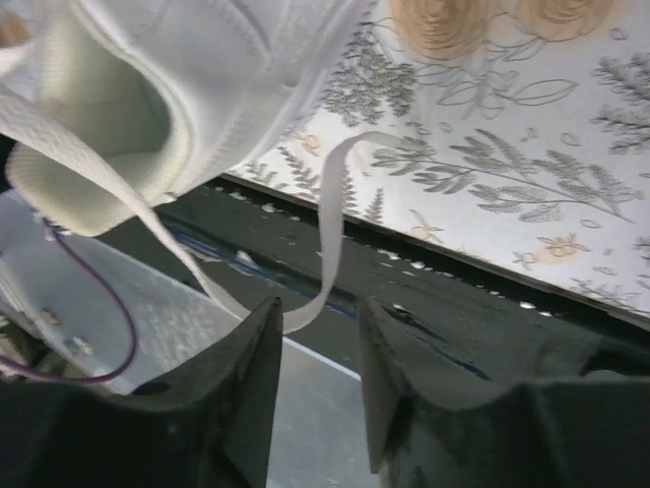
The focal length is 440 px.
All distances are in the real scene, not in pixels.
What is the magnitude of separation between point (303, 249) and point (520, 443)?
0.24 meters

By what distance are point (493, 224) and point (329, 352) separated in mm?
172

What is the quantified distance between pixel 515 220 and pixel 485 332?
0.234 ft

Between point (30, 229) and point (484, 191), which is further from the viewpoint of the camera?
point (30, 229)

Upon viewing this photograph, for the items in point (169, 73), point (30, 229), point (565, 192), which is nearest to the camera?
point (169, 73)

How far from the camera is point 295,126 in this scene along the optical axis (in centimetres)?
23.0

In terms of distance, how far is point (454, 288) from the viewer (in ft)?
0.76

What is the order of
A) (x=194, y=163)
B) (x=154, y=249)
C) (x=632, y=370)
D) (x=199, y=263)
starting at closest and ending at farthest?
(x=194, y=163), (x=632, y=370), (x=199, y=263), (x=154, y=249)

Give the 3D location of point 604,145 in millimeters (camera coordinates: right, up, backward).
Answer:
(101, 36, -159)

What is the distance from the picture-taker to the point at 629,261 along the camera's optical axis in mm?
178

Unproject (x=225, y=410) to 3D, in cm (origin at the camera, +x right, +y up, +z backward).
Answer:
(-1.8, -3.0, -8.0)

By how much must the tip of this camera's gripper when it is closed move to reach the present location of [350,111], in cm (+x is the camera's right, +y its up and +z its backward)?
(1.4, 8.2, -5.8)

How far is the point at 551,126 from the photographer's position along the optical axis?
6.50 inches

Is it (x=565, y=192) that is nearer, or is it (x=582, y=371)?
(x=565, y=192)

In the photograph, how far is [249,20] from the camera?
0.12m

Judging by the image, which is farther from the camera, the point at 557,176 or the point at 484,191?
the point at 484,191

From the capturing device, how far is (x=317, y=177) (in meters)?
0.24

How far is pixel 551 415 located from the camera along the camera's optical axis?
0.118 feet

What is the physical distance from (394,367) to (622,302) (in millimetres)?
150

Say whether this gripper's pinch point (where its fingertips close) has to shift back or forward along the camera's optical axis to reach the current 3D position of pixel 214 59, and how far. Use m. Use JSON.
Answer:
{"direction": "back", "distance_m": 0.025}

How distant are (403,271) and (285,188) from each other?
8.4cm

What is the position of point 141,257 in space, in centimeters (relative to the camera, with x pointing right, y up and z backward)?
(-17.3, -1.3, -41.0)

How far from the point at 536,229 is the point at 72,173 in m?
0.19

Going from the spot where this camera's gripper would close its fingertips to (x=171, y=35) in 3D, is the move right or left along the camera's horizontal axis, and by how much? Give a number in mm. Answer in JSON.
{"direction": "left", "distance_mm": 37}

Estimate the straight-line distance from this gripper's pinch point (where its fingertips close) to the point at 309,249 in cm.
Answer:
13.1

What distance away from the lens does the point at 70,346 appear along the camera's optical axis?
791mm

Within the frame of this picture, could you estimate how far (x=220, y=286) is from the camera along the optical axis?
35.7cm
